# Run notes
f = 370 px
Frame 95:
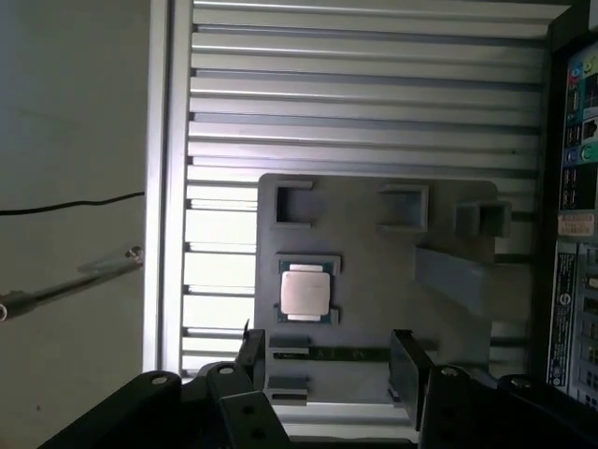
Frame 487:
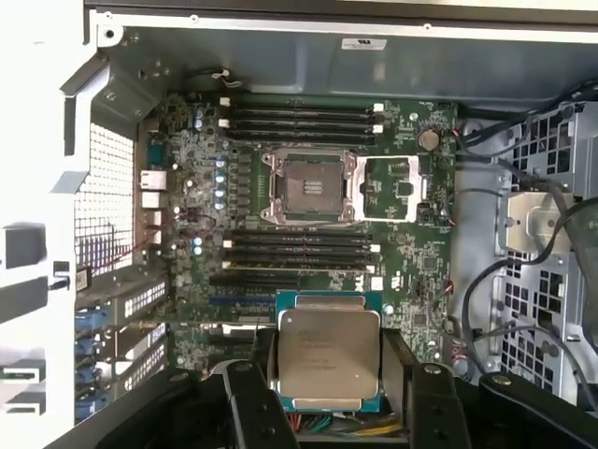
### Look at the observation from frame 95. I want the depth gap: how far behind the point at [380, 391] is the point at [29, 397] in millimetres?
863 mm.

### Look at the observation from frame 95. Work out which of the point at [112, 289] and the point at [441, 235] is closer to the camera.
The point at [441, 235].

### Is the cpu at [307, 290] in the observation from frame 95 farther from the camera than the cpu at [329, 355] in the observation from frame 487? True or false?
True.

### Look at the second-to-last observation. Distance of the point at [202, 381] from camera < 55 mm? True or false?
False.

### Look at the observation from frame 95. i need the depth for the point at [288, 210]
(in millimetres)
331 mm.

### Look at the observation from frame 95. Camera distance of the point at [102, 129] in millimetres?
1185 mm.

